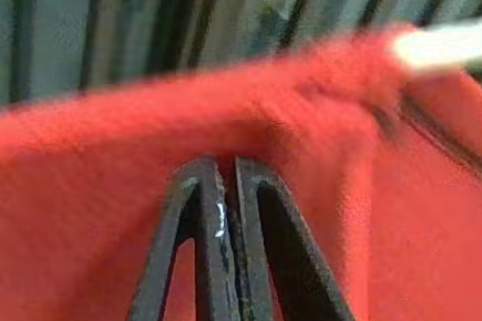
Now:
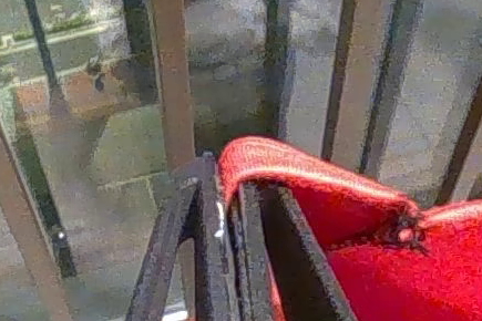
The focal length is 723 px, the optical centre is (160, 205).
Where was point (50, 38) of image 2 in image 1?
out of view
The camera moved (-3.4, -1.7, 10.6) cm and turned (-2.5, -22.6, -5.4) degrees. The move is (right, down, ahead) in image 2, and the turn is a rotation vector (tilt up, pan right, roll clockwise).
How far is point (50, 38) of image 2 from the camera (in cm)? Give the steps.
Match in image 1: out of view, so can't triangulate
Estimated depth ≈ 50.0 cm
